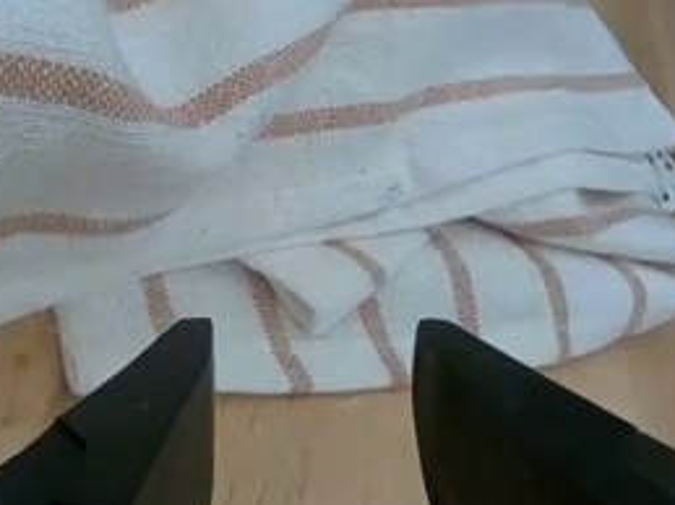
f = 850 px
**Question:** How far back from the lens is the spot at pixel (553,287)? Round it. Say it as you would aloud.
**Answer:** Twenty-seven centimetres.

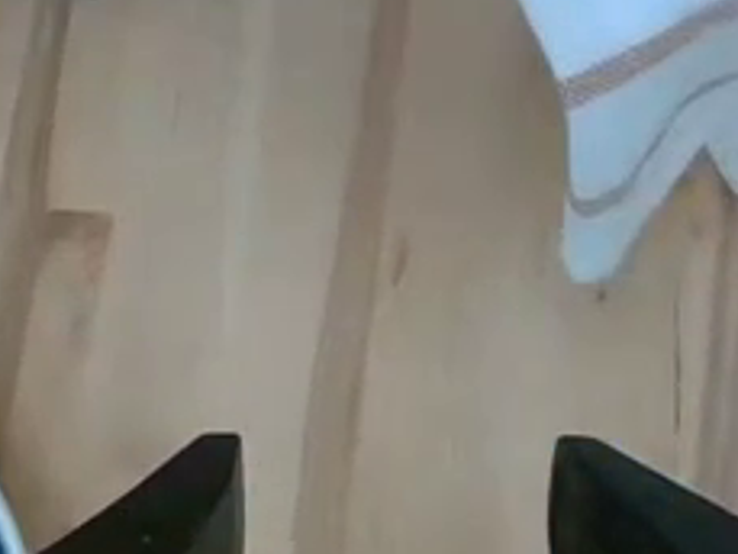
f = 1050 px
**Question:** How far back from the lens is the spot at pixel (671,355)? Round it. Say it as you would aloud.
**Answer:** Thirty centimetres.

